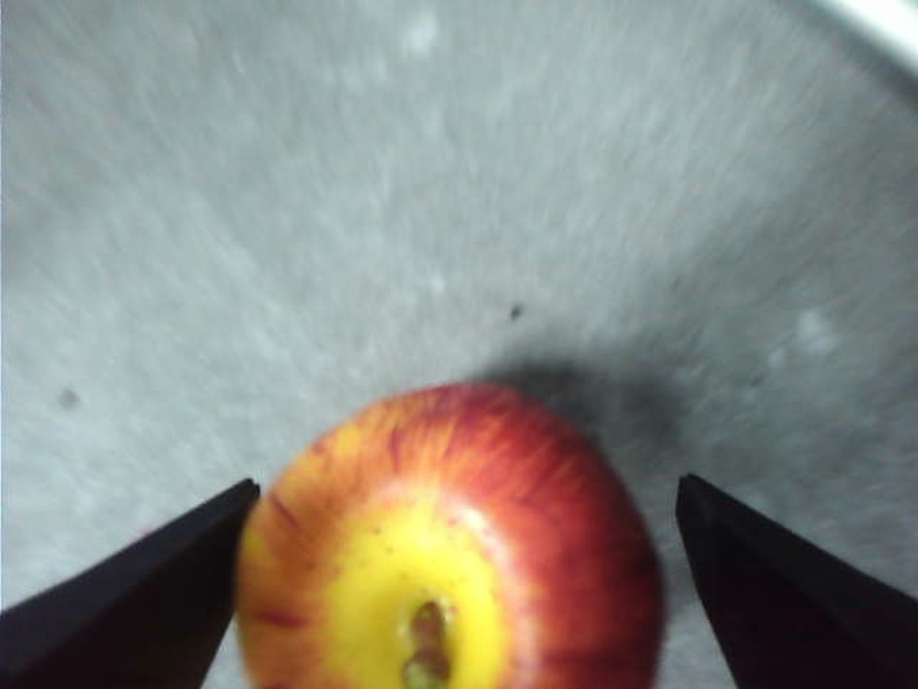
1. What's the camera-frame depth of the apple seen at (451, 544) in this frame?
It's roughly 3.7 inches from the lens.
